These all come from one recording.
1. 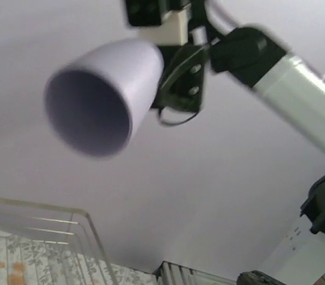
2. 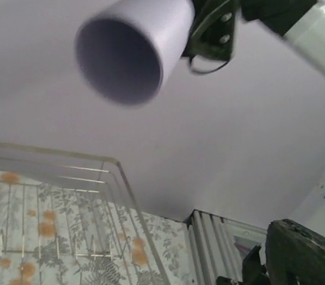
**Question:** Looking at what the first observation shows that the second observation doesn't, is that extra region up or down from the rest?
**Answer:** Up

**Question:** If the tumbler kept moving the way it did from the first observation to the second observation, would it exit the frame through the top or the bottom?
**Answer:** The top

